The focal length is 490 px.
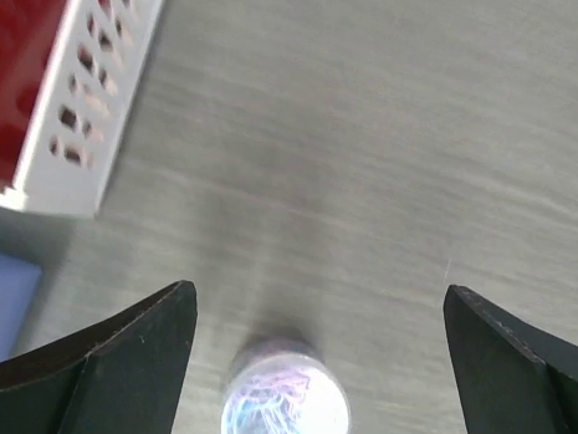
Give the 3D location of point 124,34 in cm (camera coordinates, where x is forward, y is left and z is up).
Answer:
(23.0, 7.4, 8.3)

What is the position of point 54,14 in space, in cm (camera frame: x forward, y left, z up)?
(21.9, 10.1, 8.7)

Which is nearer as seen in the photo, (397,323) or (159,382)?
(159,382)

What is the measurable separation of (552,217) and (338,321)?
0.145m

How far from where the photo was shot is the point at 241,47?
267 millimetres

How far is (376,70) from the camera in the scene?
274 mm

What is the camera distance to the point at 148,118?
26.2 cm

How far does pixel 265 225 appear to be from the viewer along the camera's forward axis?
0.267 metres

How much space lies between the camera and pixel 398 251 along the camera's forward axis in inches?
10.80

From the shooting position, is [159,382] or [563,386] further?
[159,382]

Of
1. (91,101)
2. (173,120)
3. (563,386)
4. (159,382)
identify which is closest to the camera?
(563,386)

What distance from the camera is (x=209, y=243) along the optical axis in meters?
0.265

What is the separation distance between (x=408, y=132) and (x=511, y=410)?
20.6cm

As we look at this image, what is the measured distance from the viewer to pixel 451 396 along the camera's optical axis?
27.6 cm

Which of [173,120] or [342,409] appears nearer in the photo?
[342,409]

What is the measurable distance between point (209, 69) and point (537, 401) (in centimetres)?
23.2

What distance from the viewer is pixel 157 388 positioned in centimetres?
11.7

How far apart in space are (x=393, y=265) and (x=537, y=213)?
0.096 meters

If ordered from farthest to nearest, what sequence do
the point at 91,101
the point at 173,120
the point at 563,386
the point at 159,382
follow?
the point at 173,120
the point at 91,101
the point at 159,382
the point at 563,386

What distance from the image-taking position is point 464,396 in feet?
0.400

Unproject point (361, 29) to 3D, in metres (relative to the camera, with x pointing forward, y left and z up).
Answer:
(0.274, -0.041, 0.105)

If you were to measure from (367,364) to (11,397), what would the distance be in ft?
0.754

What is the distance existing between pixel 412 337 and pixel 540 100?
0.162 meters
